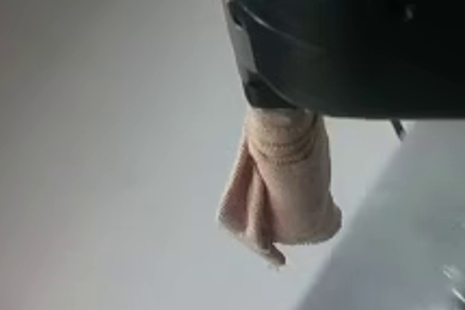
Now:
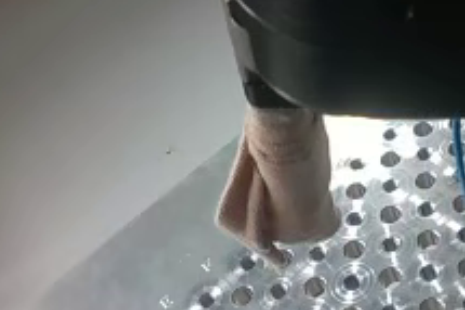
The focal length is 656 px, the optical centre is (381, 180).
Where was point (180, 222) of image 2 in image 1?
[367, 277]
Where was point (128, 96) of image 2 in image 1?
[63, 130]
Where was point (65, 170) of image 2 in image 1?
[19, 224]
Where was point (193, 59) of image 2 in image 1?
[121, 75]
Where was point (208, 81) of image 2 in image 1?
[146, 95]
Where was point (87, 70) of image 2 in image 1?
[7, 113]
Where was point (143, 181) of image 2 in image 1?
[110, 215]
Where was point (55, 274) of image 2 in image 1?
out of view
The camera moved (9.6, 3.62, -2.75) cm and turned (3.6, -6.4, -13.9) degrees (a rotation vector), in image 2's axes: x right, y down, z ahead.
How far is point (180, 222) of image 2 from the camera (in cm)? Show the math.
Same point in image 1: (367, 277)
Lens distortion: small
With the camera's turn undone = (367, 277) rotated by (-3.6, 6.4, 13.9) degrees = (412, 322)
Shift in x = 412 - 180 = 232 px
Pixels from centre = 412 - 381 = 31 px
Depth = (focal length * move right - pixels from centre * move ahead) / shift = (656 * 9.6 - 31 * (-2.75)) / 232 = (6297.6 - (-85.25)) / 232 = 6382.85 / 232 = 27.5 cm
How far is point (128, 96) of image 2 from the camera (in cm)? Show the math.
Same point in image 1: (63, 130)
Lens distortion: small
With the camera's turn undone = (63, 130) rotated by (-3.6, 6.4, 13.9) degrees = (165, 110)
Shift in x = 165 - 128 = 37 px
Pixels from centre = 165 - 381 = -216 px
Depth = (focal length * move right - pixels from centre * move ahead) / shift = (656 * 9.6 - (-216) * (-2.75)) / 37 = (6297.6 - 594) / 37 = 5703.6 / 37 = 154.2 cm
